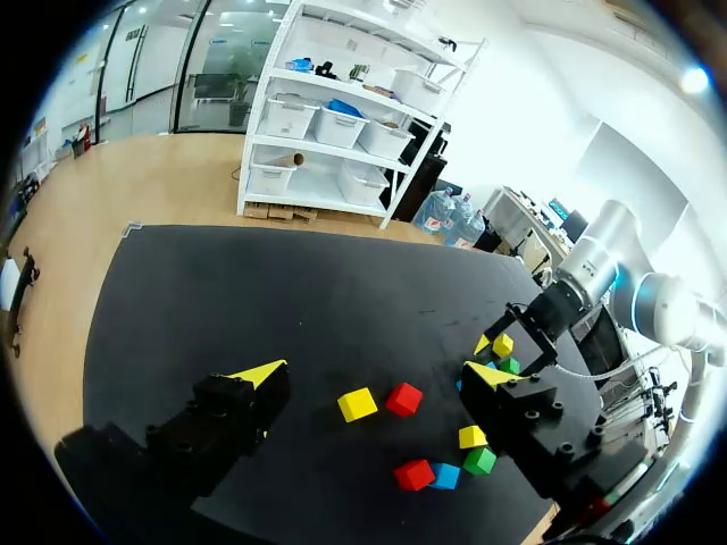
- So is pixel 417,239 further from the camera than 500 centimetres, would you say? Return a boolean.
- False
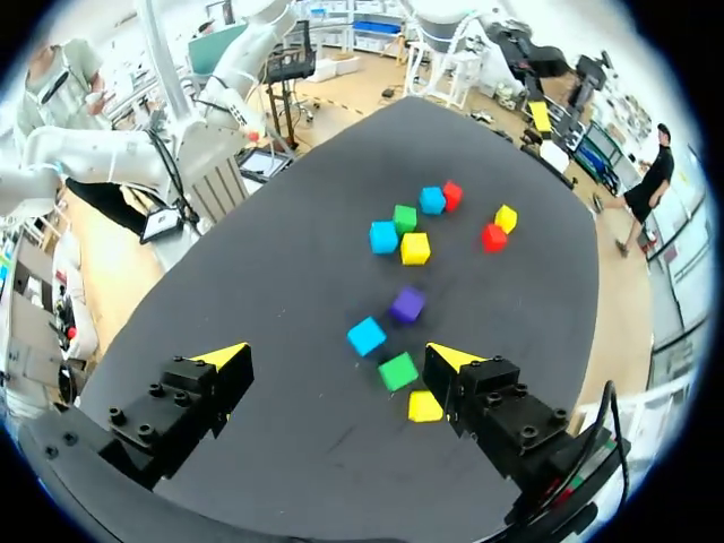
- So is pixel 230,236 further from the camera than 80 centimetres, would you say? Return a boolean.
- False
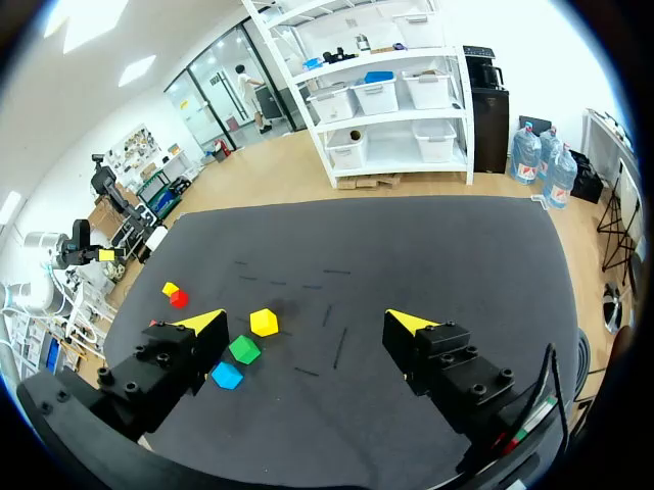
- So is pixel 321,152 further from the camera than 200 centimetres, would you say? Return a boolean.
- False
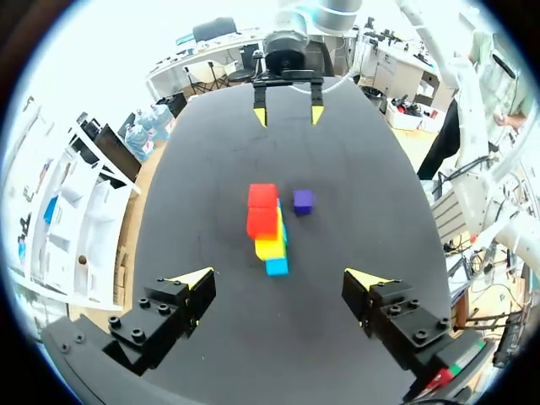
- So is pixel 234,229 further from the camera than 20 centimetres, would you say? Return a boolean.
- True
